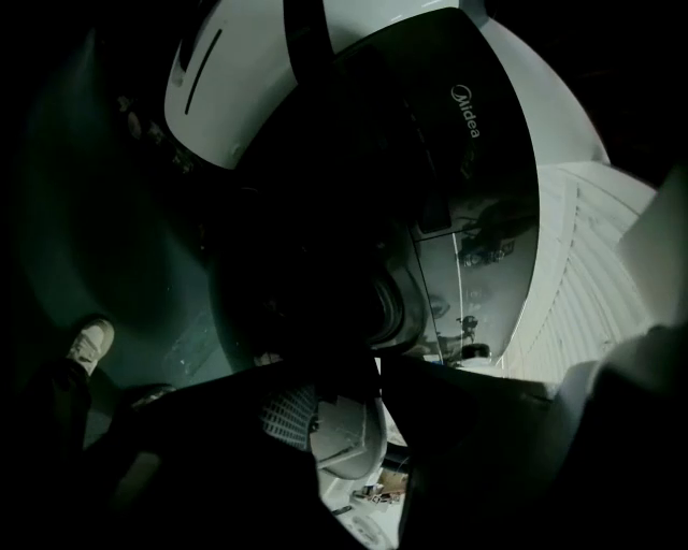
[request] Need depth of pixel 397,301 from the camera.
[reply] About 24.0 centimetres from the camera.
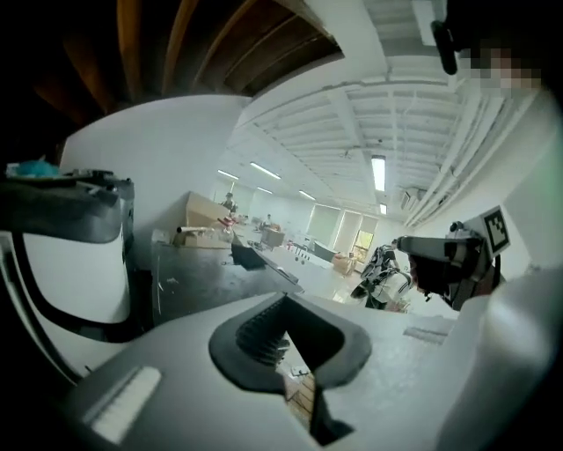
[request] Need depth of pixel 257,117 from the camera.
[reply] About 150.7 centimetres from the camera.
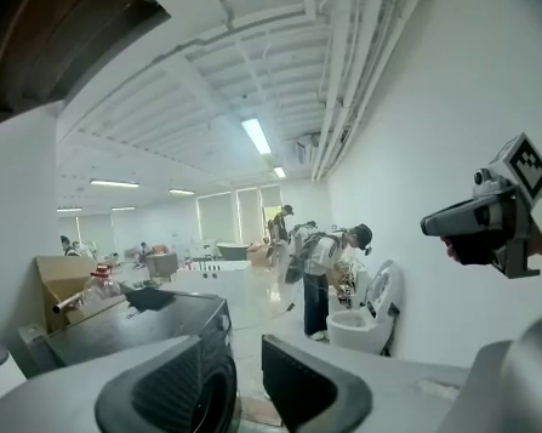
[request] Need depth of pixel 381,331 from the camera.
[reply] About 141.0 centimetres from the camera.
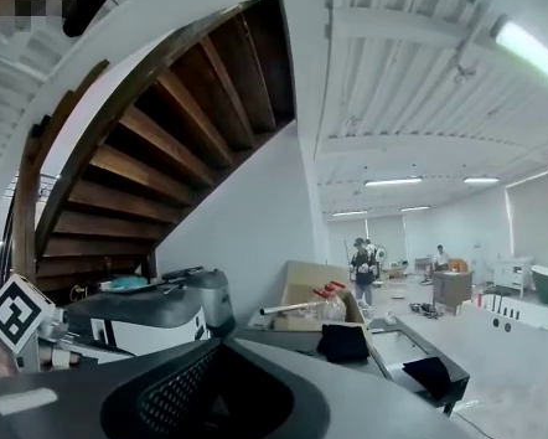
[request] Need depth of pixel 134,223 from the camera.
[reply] About 139.8 centimetres from the camera.
